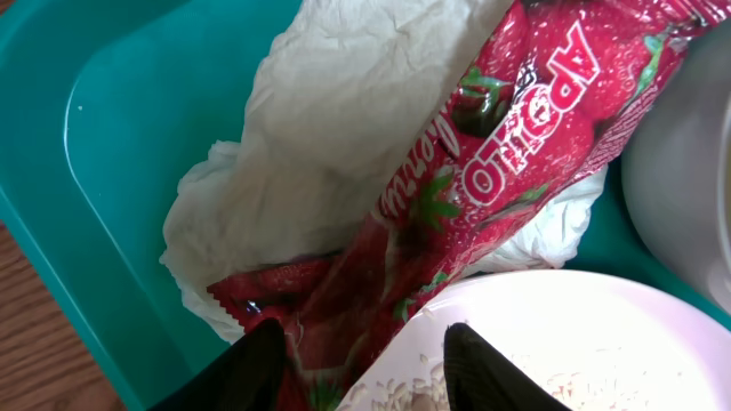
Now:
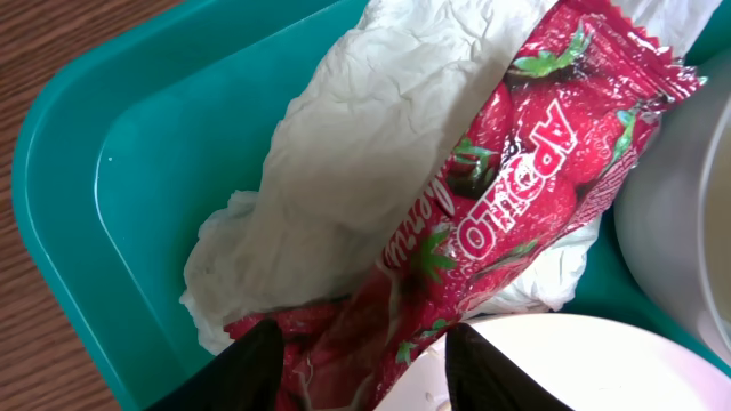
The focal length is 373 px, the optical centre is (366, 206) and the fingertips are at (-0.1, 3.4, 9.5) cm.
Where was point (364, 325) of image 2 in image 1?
[358, 281]
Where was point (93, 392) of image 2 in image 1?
[74, 356]
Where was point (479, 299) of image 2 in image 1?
[481, 252]
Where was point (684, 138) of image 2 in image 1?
[702, 80]
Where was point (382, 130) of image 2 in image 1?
[376, 67]
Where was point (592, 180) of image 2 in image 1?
[611, 117]
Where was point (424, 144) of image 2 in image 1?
[423, 81]
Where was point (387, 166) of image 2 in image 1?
[382, 106]
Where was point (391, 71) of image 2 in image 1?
[386, 2]
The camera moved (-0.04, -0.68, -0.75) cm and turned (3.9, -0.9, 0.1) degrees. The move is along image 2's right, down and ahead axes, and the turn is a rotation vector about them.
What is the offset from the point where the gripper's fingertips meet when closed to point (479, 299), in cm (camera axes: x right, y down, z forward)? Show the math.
In image 1: (481, 252)
Lens distortion: small
With the camera's turn undone = (481, 252) rotated by (-3.9, 0.9, -0.1) degrees = (489, 278)
Parallax in y = 278 - 299 = -21 px
Pixels from centre = 278 - 206 = 72 px
Depth = (focal length * move down - pixels from centre * move ahead) / parallax = (373 * (-0.68) - 72 * (-0.75)) / (-21) = (-253.64 - (-54)) / (-21) = -199.64 / (-21) = 9.5 cm
Right of the camera = (x - centre x) * depth / focal length = (479 - 366) * 9.5 / 373 = 2.9 cm
Down from the camera = (y - centre y) * depth / focal length = (299 - 206) * 9.5 / 373 = 2.4 cm
From the fingertips = (right, down, depth) - fingertips = (2.9, 2.4, 9.5) - (-0.1, 3.4, 9.5) = (3.0, -1.0, 0.0) cm
Between the fingers? maybe
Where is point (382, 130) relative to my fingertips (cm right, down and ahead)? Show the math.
In image 1: (376, 67)
Lens distortion: small
With the camera's turn undone = (376, 67) rotated by (-3.9, 0.9, -0.1) degrees = (381, 95)
Parallax in y = 95 - 130 = -35 px
Pixels from centre = 95 - 206 = -111 px
Depth = (focal length * move down - pixels from centre * move ahead) / parallax = (373 * (-0.68) - (-111) * (-0.75)) / (-35) = (-253.64 - 83.25) / (-35) = -336.89 / (-35) = 9.6 cm
Right of the camera = (x - centre x) * depth / focal length = (382 - 366) * 9.6 / 373 = 0.4 cm
Down from the camera = (y - centre y) * depth / focal length = (130 - 206) * 9.6 / 373 = -2.0 cm
From the fingertips = (right, down, depth) - fingertips = (0.4, -2.0, 9.6) - (-0.1, 3.4, 9.5) = (0.5, -5.4, 0.1) cm
Between the fingers? no
